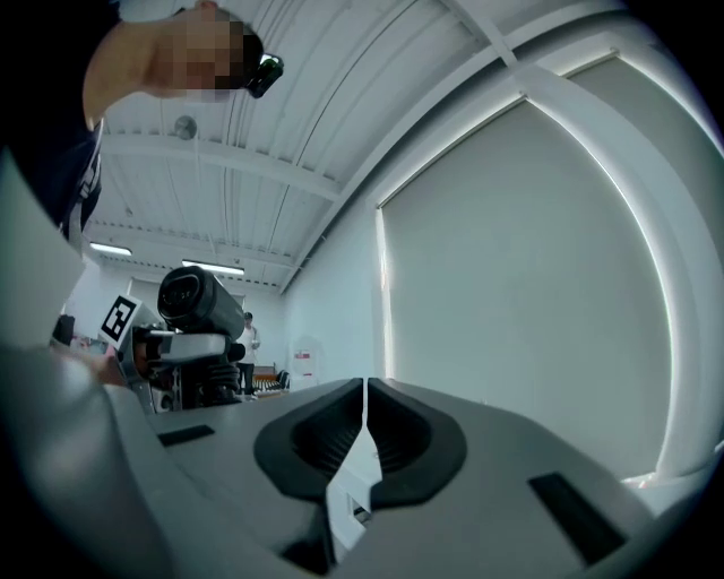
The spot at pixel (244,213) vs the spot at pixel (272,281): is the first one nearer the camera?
yes

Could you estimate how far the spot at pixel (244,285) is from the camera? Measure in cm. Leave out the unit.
413

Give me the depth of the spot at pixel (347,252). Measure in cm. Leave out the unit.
180

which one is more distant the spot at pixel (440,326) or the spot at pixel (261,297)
spot at pixel (261,297)

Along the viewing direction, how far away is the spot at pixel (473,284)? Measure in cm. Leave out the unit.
85

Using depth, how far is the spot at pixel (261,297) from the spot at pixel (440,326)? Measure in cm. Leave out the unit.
464

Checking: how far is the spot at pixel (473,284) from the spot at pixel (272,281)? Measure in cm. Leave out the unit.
461

